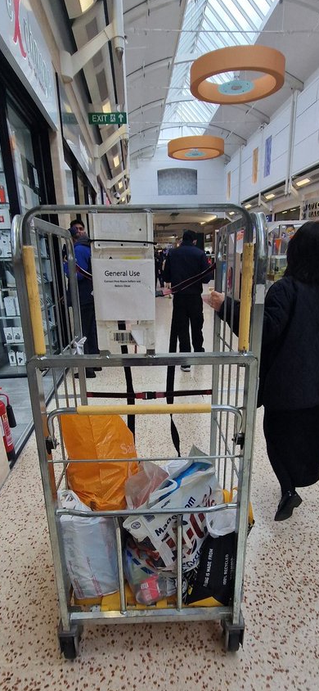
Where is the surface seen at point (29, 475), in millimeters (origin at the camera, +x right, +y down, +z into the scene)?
(-812, 822, 2532)

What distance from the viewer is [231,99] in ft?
28.9

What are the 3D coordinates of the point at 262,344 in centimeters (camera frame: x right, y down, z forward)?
(47, 0, 186)

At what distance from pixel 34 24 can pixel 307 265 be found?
319 cm

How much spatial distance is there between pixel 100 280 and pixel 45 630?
1.30 m

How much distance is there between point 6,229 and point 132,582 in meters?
3.54

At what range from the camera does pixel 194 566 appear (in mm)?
1315

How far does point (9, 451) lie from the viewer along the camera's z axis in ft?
8.87

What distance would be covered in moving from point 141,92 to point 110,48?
34.1 ft

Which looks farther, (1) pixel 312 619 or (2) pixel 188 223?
(2) pixel 188 223

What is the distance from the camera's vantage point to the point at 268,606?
4.96 feet

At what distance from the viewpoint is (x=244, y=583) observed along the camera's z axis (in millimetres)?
1640

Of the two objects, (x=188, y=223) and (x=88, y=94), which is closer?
(x=88, y=94)

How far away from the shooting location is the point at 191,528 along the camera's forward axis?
1.29 meters

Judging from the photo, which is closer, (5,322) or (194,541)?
(194,541)

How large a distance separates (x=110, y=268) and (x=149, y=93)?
16.6 meters

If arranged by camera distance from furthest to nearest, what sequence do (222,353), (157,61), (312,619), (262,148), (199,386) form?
(262,148), (157,61), (199,386), (312,619), (222,353)

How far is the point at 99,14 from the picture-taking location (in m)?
4.83

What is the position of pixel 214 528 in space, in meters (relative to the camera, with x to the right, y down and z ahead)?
(0.19, 0.63, 1.34)

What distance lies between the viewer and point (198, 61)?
677 centimetres

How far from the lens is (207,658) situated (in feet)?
4.24

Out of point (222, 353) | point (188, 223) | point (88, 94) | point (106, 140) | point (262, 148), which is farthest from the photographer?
point (188, 223)

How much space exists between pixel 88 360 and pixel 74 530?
60 cm
